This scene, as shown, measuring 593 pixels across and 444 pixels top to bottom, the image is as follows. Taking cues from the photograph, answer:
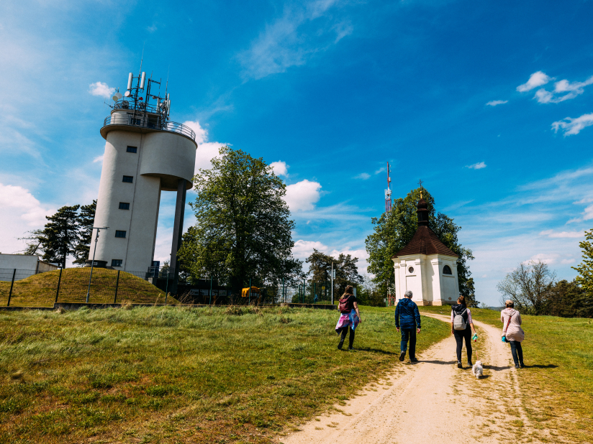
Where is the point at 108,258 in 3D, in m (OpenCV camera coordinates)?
(-18.94, 3.68, 35.73)

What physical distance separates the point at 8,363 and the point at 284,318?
1074cm

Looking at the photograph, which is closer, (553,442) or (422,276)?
(553,442)

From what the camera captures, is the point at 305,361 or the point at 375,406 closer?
the point at 375,406

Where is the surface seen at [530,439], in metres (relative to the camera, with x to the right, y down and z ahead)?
(3.11, 2.90, 4.68)

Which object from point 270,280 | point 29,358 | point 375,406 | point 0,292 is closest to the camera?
point 375,406

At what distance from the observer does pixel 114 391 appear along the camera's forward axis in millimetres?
6139

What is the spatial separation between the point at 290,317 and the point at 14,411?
1261cm

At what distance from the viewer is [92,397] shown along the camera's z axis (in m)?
5.70

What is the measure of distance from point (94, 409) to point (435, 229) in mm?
46912

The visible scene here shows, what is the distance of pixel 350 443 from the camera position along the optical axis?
4521 mm

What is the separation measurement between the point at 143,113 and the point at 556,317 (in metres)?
45.3

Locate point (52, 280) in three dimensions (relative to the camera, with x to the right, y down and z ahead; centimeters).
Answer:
(-1705, 412, 2487)

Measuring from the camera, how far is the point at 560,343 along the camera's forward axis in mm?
13596

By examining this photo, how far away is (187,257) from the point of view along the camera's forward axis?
31.6 meters

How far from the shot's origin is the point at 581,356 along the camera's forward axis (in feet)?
35.1

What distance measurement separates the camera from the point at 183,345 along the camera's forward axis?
997cm

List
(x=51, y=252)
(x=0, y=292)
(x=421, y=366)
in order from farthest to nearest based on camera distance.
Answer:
(x=51, y=252)
(x=0, y=292)
(x=421, y=366)

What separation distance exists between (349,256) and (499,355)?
54.4m

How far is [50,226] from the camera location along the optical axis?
159 feet

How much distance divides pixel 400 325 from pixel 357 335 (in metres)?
3.35

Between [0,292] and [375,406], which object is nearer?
[375,406]

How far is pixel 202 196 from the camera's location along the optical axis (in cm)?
3288
